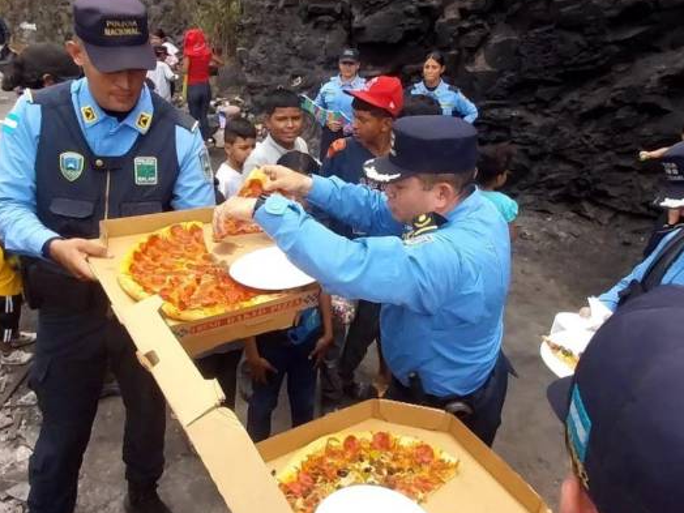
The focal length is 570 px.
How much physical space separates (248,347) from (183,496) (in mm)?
1129

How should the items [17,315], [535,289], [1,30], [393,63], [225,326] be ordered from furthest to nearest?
[1,30]
[393,63]
[535,289]
[17,315]
[225,326]

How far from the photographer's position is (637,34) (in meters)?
8.55

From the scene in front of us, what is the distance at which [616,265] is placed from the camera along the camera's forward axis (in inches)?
312

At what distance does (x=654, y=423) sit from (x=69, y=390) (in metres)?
2.56

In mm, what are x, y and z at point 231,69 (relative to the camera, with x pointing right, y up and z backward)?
(-2978, 4962, -15591)

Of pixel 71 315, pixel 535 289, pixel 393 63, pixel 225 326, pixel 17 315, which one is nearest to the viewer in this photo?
pixel 225 326

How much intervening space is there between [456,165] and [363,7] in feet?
35.0

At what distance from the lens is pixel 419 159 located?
7.58 feet

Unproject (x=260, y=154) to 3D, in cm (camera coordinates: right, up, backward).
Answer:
(-65, 79, -453)

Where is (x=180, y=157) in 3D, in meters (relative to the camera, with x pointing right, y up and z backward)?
(-0.80, 0.49, -2.84)

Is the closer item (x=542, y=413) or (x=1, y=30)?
(x=542, y=413)

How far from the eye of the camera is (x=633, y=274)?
3394 mm

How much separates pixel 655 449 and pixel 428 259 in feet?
4.64

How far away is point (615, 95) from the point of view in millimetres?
8692

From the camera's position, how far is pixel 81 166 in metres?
2.59

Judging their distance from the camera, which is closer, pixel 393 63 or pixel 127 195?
pixel 127 195

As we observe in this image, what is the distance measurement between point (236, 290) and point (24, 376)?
3.14m

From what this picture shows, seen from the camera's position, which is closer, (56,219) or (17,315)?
(56,219)

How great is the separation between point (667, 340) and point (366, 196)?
8.00 feet

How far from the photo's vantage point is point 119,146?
2.66 meters

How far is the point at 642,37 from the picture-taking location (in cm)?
857

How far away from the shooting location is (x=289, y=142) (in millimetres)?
4663
